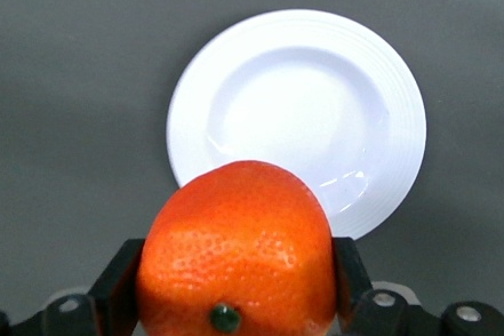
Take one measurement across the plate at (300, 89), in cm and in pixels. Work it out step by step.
True span ≈ 21.5 cm
Edges: (181, 75), (423, 153)
Apparent span = √((423 - 181)² + (153 - 75)²) = 254 px
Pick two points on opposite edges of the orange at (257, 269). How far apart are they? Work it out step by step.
True span ≈ 6.0 cm
Edges: (138, 269), (333, 269)
Apparent span = 333 - 138 = 195 px
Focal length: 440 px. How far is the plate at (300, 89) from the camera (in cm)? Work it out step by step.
Distance = focal length × true span / apparent span = 440 × 21.5 / 254 = 37.2 cm
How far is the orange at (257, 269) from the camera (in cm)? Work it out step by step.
Distance = focal length × true span / apparent span = 440 × 6.0 / 195 = 13.5 cm
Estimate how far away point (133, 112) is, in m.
0.409
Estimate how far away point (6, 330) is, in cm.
10.7
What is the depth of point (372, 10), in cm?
38.4
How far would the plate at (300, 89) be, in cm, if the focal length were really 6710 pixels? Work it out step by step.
Distance = focal length × true span / apparent span = 6710 × 21.5 / 254 = 568.0 cm
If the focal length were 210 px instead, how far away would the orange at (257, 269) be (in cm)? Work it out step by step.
Distance = focal length × true span / apparent span = 210 × 6.0 / 195 = 6.5 cm
